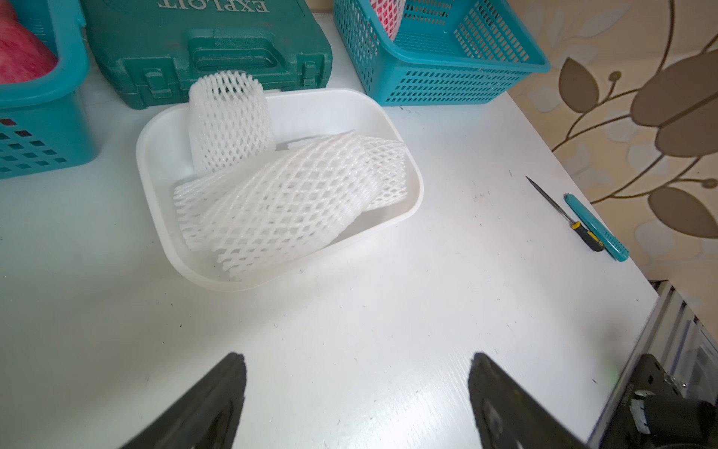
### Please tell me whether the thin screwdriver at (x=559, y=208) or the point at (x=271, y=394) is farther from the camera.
the thin screwdriver at (x=559, y=208)

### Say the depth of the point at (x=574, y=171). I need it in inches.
22.3 inches

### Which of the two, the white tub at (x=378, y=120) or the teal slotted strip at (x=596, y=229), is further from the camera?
the teal slotted strip

